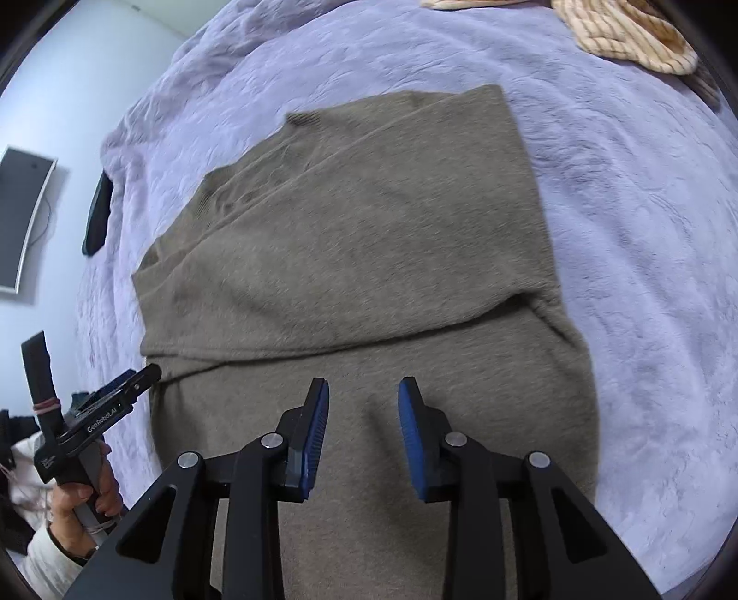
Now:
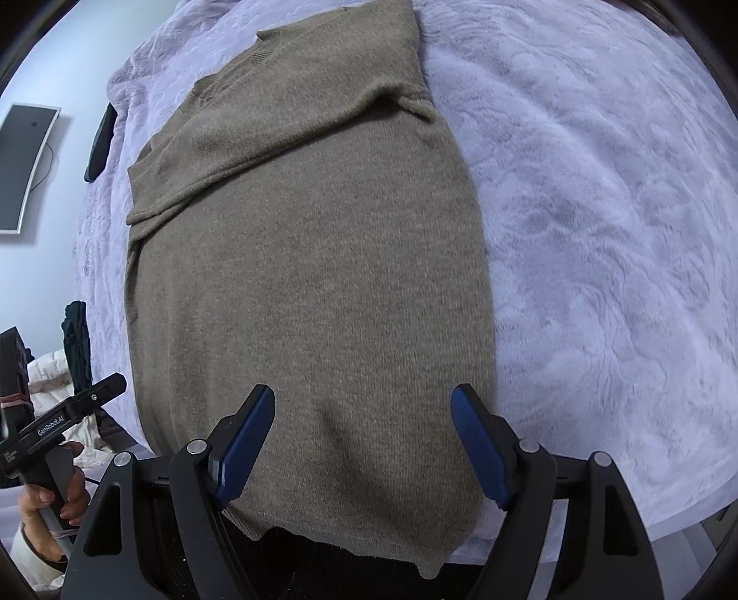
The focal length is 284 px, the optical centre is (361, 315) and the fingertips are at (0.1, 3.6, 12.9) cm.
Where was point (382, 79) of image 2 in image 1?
[512, 264]
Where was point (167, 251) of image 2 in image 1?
[205, 411]
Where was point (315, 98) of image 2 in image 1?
[411, 268]
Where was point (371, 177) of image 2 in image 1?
[505, 416]
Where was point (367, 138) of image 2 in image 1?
[494, 355]
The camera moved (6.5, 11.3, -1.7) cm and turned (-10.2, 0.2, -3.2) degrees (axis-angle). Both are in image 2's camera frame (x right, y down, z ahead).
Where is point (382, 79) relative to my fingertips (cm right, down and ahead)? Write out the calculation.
Same point in image 1: (512, 264)
Lens distortion: too large to triangulate
Depth ≈ 14.3 cm
Right of the camera ≈ 1.4 cm
Down from the camera ≈ -16.0 cm
Offset = (right, down, depth) - fingertips = (1.4, -16.0, 14.3) - (0.1, 3.6, 12.9) = (1.3, -19.6, 1.4) cm
Between the fingers? no
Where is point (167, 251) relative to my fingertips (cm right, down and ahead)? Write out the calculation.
Same point in image 1: (205, 411)
Lens distortion: too large to triangulate
Depth ≈ 24.7 cm
Right of the camera ≈ -20.8 cm
Down from the camera ≈ -6.8 cm
Offset = (right, down, depth) - fingertips = (-20.8, -6.8, 24.7) - (0.1, 3.6, 12.9) = (-20.9, -10.4, 11.8) cm
Between the fingers? no
